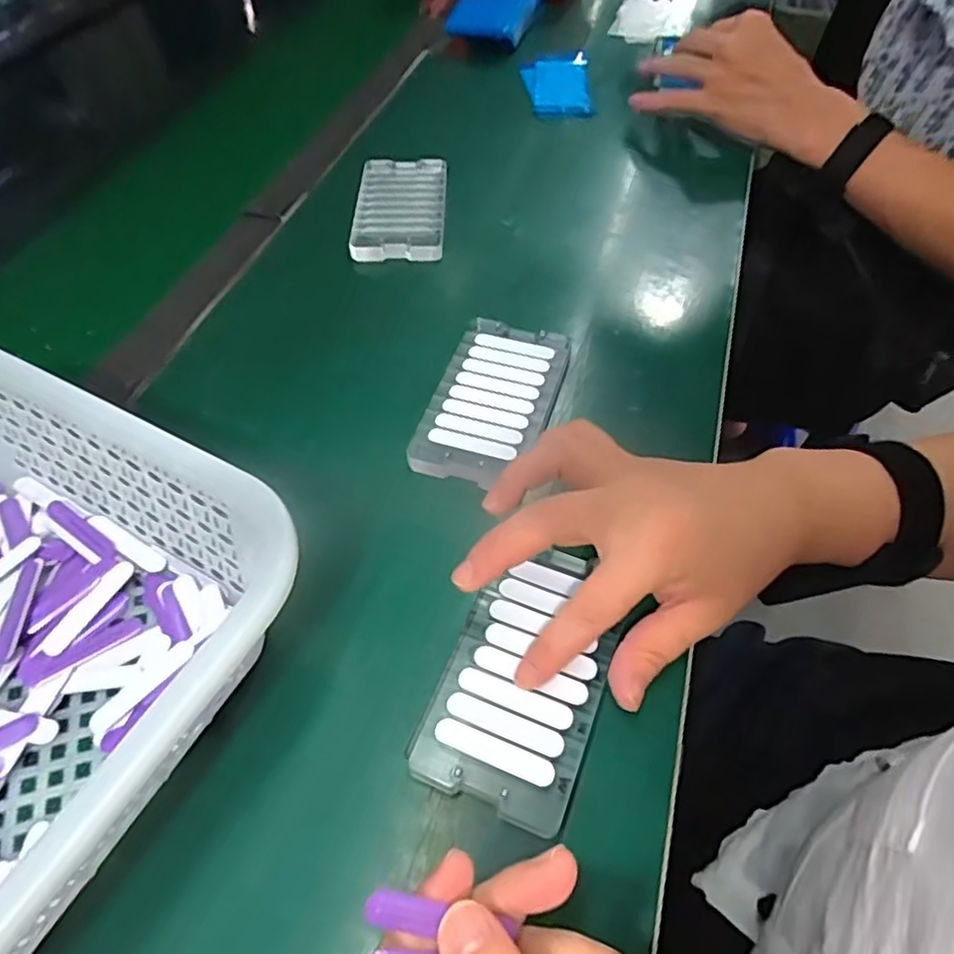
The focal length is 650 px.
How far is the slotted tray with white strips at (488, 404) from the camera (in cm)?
38.5
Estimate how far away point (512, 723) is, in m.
0.283
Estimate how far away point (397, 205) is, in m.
0.502
